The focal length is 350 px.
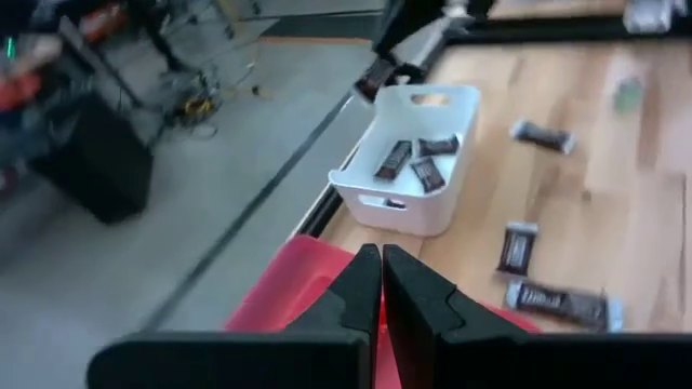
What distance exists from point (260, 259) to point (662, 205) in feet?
4.81

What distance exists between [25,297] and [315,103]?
2.01 m

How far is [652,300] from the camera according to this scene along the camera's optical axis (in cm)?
29.9

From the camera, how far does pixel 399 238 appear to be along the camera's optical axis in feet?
1.37

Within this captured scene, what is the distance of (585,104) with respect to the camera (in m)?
0.48

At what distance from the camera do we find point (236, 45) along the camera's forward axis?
3651mm

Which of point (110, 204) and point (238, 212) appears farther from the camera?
point (110, 204)

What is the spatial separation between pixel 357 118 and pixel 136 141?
1535 millimetres

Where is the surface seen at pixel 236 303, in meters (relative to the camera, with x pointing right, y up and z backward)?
(-0.474, -0.442, -1.467)

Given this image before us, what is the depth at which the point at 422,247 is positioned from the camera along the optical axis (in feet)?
1.31

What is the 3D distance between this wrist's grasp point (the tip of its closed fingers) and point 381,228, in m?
0.33

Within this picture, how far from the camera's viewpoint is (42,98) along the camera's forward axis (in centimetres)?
210.9

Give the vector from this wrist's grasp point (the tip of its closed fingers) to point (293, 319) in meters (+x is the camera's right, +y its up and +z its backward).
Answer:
(-0.071, -0.114, -0.274)

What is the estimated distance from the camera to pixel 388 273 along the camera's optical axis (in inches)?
3.46

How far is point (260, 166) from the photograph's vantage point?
2.10 m

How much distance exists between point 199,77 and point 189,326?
97.58 inches

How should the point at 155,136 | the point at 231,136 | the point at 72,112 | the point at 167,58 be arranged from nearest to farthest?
the point at 72,112, the point at 231,136, the point at 155,136, the point at 167,58

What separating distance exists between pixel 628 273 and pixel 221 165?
2206 millimetres

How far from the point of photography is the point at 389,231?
0.43 meters

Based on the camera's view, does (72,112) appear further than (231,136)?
No

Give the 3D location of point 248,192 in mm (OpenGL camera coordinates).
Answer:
(-564, 28, -1959)

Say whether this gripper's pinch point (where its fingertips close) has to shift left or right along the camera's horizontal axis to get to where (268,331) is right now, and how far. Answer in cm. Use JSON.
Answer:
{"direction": "left", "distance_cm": 9.7}

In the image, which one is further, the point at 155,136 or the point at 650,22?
the point at 155,136

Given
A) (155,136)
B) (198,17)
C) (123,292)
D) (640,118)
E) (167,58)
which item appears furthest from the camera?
(198,17)

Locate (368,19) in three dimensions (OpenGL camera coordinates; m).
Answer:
(0.172, 1.606, -3.147)

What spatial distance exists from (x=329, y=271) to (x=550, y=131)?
33.6cm

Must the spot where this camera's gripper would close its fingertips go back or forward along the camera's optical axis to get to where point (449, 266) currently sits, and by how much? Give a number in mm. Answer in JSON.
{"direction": "forward", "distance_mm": 266}
